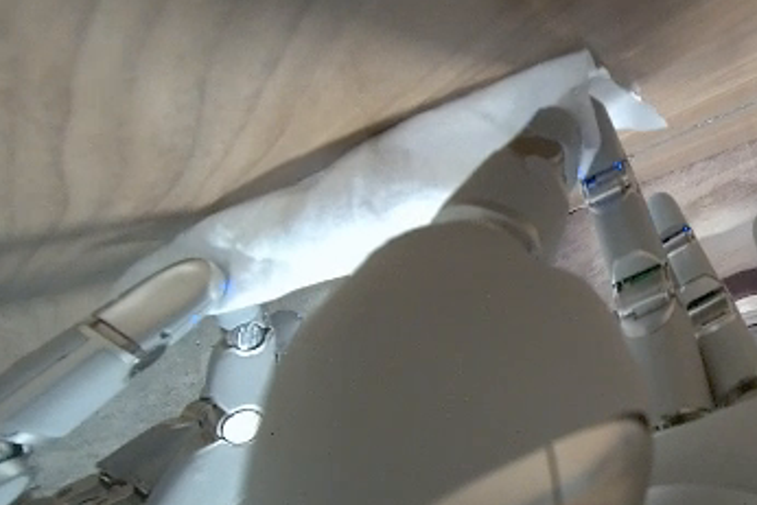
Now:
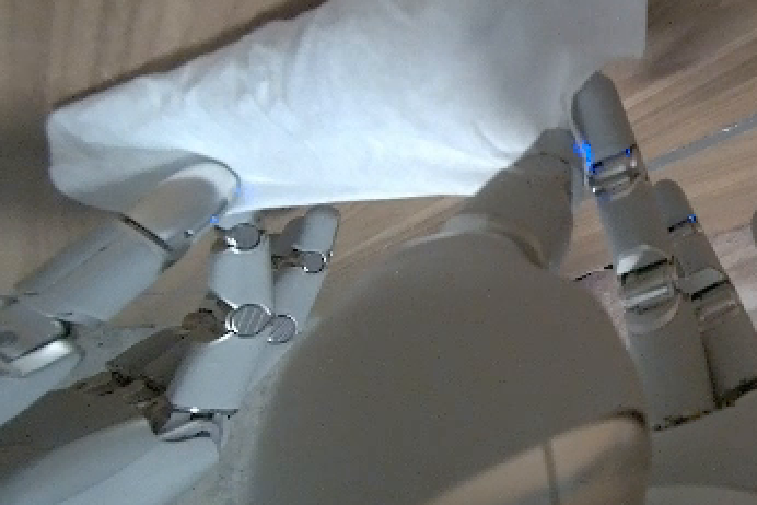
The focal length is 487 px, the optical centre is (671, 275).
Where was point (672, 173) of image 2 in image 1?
[663, 147]
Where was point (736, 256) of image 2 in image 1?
[710, 183]
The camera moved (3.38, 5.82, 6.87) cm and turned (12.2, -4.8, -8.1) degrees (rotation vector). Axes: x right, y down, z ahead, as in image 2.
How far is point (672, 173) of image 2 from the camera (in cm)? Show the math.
Match in image 1: (663, 147)
Lens distortion: small, but non-square pixels can throw off triangulation
Depth ≈ 34.4 cm
